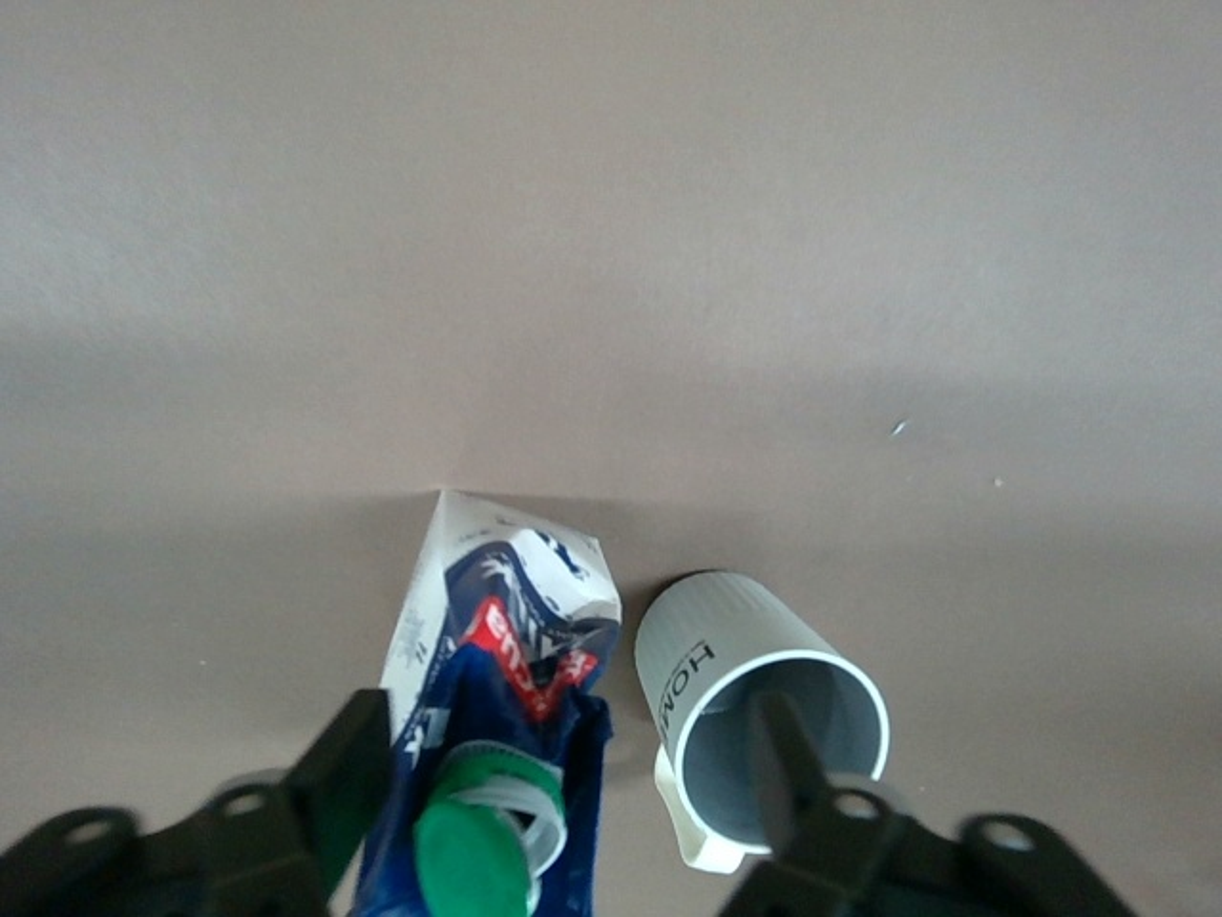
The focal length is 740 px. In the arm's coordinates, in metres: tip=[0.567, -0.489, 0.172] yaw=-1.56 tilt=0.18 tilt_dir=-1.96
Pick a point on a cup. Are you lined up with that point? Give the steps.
Cup: at (718, 640)
Going straight down, the gripper lands at: (570, 746)
Offset right in the picture: about 0.071 m
Offset up in the picture: about -0.028 m (measured in the arm's xy plane; from this camera angle, the point appears above the landing spot)
Picture right, in the arm's axes = (cos(yaw), sin(yaw)) = (cos(-1.56), sin(-1.56)) = (0.011, -1.000)
Picture up, in the arm's axes = (-sin(yaw), cos(yaw)) = (1.000, 0.011)
Move = offset right * picture right + offset up * picture up = 0.071 * (0.011, -1.000) + (-0.028) * (1.000, 0.011) = (-0.027, -0.071) m
New position = tip + move = (0.567, -0.489) + (-0.027, -0.071) = (0.540, -0.560) m
Length of the move = sqrt((-0.027)^2 + (-0.071)^2) = 0.076 m
Lined up (within 0.02 m)? 0.076 >= 0.02, so no
